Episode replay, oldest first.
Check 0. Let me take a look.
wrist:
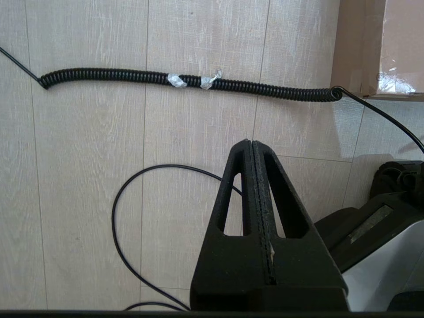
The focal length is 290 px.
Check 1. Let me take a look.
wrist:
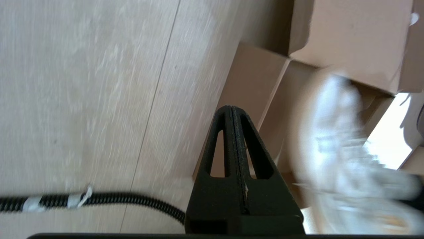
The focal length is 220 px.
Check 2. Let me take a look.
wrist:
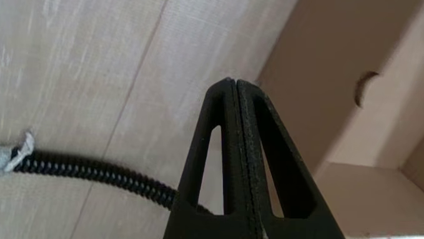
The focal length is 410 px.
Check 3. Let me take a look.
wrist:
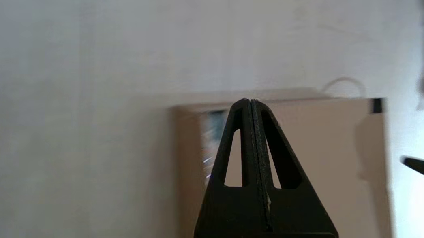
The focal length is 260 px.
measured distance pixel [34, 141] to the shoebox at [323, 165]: 38.4 centimeters
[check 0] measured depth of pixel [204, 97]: 53.2 centimeters
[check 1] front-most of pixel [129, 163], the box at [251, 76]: the box at [251, 76]
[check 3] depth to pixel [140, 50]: 38.0 centimeters
